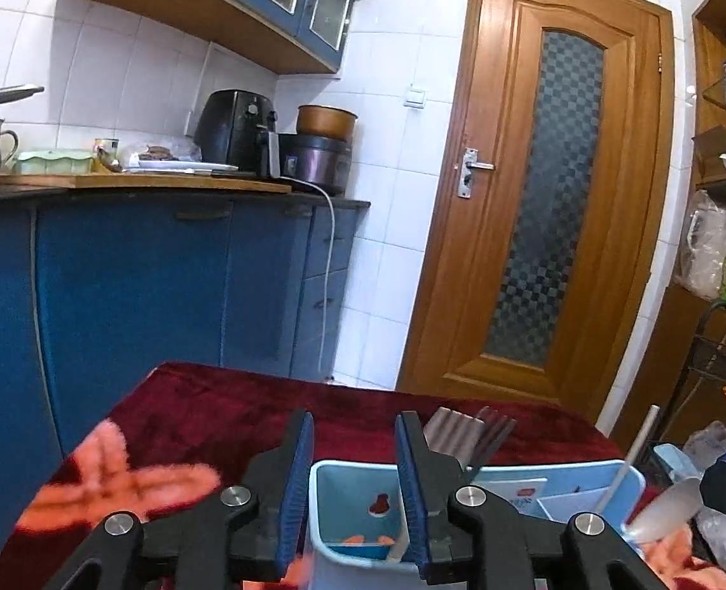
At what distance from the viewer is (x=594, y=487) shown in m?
0.19

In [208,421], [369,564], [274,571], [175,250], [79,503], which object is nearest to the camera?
[274,571]

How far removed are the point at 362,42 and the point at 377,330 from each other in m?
1.23

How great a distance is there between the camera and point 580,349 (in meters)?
1.31

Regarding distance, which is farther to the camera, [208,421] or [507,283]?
[507,283]

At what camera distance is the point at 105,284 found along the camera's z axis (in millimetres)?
546

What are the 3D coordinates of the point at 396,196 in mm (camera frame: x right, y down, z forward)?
(129, -381, 1489)

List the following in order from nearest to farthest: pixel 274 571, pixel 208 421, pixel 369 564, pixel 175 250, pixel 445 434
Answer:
1. pixel 274 571
2. pixel 369 564
3. pixel 445 434
4. pixel 208 421
5. pixel 175 250

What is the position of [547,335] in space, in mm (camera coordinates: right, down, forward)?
(688, 142, 1344)

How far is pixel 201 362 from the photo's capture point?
2.774ft

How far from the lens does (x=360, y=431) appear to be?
368 millimetres

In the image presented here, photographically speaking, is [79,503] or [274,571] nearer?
[274,571]

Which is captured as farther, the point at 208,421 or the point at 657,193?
the point at 657,193

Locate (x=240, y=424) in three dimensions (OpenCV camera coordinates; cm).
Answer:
(-11.4, 11.9, 33.7)

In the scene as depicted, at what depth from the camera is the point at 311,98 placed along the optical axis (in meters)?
1.52

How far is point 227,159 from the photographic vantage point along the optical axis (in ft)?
3.35

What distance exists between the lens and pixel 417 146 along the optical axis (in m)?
1.42

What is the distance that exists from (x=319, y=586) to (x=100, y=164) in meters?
0.95

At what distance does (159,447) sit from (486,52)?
1482 mm

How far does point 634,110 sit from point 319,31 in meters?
1.20

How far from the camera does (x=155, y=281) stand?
0.66m

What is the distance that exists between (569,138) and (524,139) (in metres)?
0.18

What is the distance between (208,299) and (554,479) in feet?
2.58
